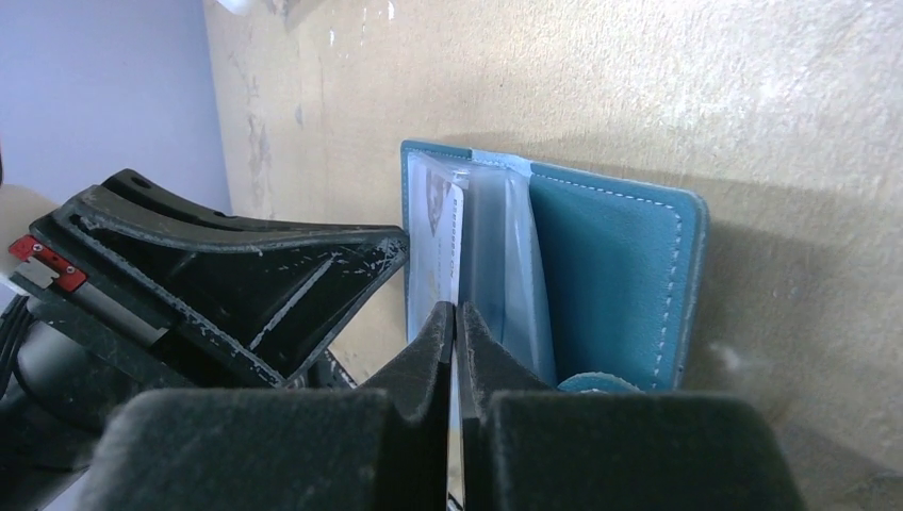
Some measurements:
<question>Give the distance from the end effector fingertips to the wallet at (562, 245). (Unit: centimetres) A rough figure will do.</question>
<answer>4cm</answer>
